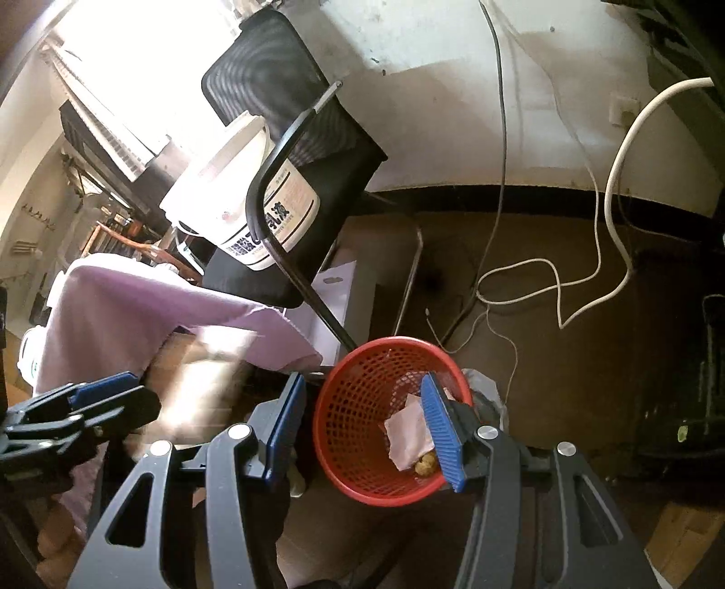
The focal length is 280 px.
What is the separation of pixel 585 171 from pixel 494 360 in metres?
0.605

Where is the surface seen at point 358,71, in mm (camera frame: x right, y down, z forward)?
(-18, -654, 563)

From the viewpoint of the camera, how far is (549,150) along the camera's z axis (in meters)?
0.542

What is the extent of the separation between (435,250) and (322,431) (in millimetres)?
736

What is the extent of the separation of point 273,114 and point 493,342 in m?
0.846

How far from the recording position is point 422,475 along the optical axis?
0.341 metres

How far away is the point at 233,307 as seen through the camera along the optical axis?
0.275 m

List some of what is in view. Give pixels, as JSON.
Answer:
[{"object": "red mesh basket", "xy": [358, 435]}]

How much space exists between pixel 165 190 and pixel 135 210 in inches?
21.10

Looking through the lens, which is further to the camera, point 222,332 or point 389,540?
point 389,540

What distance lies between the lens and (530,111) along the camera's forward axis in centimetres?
47.2

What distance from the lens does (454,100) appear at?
55.2 cm

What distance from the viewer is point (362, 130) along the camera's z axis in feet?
1.975

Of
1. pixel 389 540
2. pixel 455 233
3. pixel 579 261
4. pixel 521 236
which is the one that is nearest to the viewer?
pixel 389 540

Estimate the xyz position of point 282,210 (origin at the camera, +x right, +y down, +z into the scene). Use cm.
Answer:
(-15.0, -17.9, 47.6)

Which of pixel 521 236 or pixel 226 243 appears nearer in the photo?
pixel 226 243

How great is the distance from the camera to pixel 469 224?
88.8 centimetres

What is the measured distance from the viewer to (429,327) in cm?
80.2
